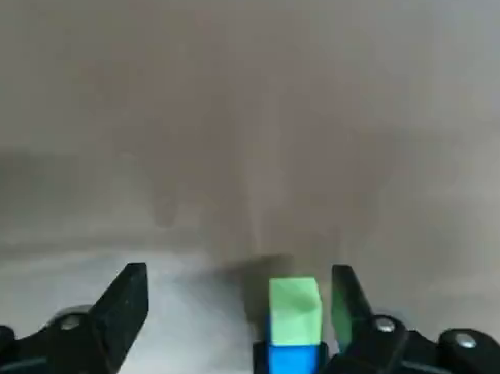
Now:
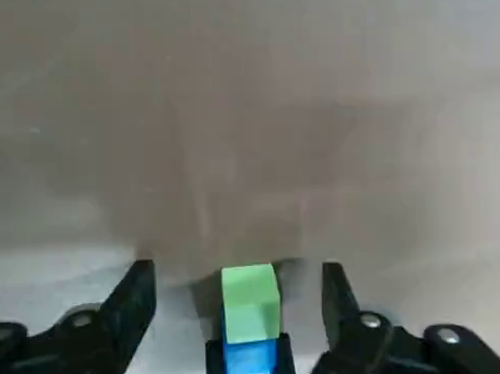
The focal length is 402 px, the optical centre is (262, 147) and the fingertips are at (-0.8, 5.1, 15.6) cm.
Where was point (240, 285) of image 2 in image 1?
[285, 295]
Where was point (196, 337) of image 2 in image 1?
[243, 339]
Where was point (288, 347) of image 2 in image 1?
[326, 355]
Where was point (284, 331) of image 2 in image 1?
[323, 340]
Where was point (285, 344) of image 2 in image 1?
[324, 352]
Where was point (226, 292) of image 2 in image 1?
[272, 299]
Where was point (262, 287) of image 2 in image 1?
[305, 298]
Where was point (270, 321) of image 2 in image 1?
[311, 329]
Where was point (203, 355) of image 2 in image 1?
[250, 356]
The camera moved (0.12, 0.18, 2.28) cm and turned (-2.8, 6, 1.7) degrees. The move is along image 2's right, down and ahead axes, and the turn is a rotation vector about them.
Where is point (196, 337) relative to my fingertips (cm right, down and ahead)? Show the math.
In image 1: (243, 339)
Lens distortion: small
Corrected for the turn = (243, 339) rotated by (2.8, -6, -1.7) degrees = (207, 318)
Disparity in y = 318 - 337 = -19 px
Pixels from centre = 318 - 147 = 171 px
Depth = (focal length × move down - pixels from centre × move ahead) / disparity = (402 × 0.18 - 171 × 2.28) / (-19) = (72.36 - 389.88) / (-19) = -317.52 / (-19) = 16.7 cm
Right of the camera = (x - centre x) × depth / focal length = (196 - 262) × 16.7 / 402 = -2.7 cm
Down from the camera = (y - centre y) × depth / focal length = (337 - 147) × 16.7 / 402 = 7.9 cm
From the fingertips = (right, down, depth) - fingertips = (-2.7, 7.9, 16.7) - (-0.8, 5.1, 15.6) = (-1.9, 2.8, 1.1) cm
Between the fingers? no
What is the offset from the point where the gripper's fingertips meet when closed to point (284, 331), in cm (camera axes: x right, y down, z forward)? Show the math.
In image 1: (323, 340)
Lens distortion: small
Corrected for the turn = (323, 340) rotated by (2.8, -6, -1.7) degrees = (285, 313)
Disparity in y = 313 - 331 = -18 px
Pixels from centre = 313 - 147 = 166 px
Depth = (focal length × move down - pixels from centre × move ahead) / disparity = (402 × 0.18 - 166 × 2.28) / (-18) = (72.36 - 378.48) / (-18) = -306.12 / (-18) = 17.0 cm
Right of the camera = (x - centre x) × depth / focal length = (284 - 262) × 17.0 / 402 = 0.9 cm
Down from the camera = (y - centre y) × depth / focal length = (331 - 147) × 17.0 / 402 = 7.8 cm
From the fingertips = (right, down, depth) - fingertips = (0.9, 7.8, 17.0) - (-0.8, 5.1, 15.6) = (1.7, 2.7, 1.4) cm
Between the fingers? no
